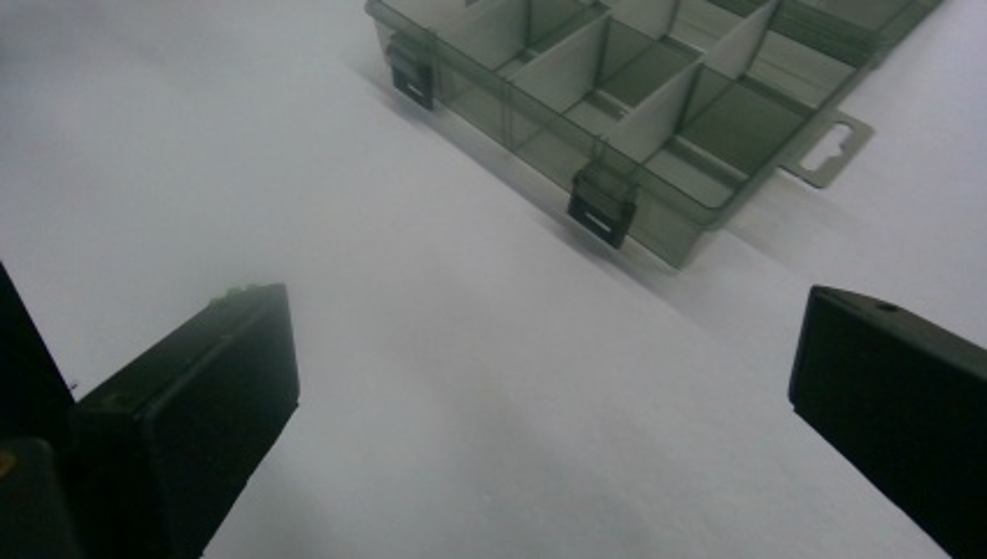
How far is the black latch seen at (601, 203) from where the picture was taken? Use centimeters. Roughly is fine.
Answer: 19
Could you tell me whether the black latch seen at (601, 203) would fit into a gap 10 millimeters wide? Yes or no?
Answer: No
